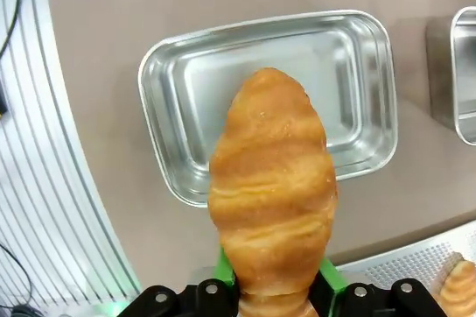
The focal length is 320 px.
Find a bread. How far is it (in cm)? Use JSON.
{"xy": [272, 201], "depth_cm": 10.9}
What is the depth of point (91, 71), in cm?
24.7
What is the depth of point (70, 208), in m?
0.436
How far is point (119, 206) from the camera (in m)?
0.293
